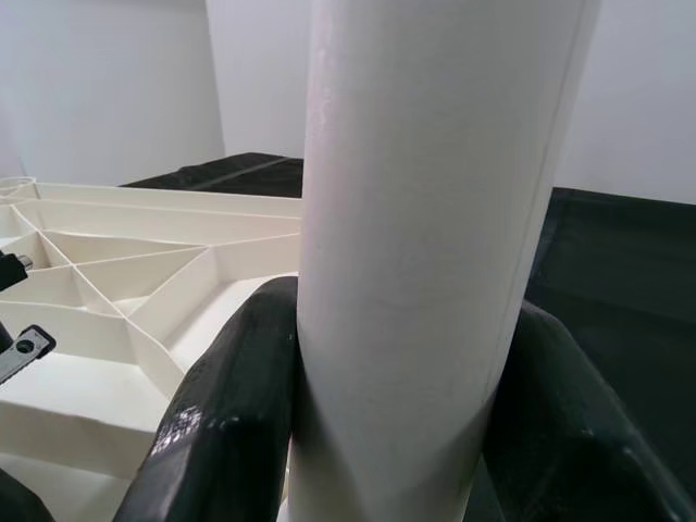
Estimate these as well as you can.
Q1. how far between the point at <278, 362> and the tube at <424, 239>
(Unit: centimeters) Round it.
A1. 3 cm

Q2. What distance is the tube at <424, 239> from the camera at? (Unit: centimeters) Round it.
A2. 5 cm

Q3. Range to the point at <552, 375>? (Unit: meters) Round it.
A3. 0.06 m

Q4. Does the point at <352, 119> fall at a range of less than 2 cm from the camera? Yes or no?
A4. No

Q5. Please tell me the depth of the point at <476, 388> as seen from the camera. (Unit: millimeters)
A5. 63 mm

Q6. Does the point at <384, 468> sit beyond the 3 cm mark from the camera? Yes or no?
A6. Yes

